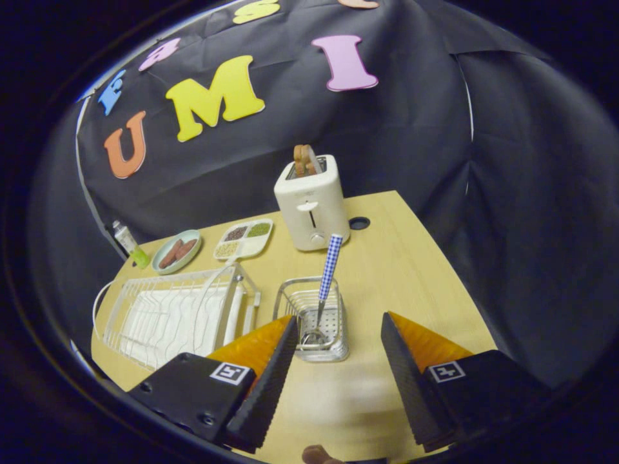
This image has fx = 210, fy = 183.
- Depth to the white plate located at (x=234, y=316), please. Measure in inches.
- 12.3 in.
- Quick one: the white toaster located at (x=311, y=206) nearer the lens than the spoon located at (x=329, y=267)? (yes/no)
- no
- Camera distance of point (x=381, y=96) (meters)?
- About 0.487 m from the camera.
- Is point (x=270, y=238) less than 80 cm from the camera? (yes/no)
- yes
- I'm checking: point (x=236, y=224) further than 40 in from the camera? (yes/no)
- no
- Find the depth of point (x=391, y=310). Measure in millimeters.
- Close to 263 mm.
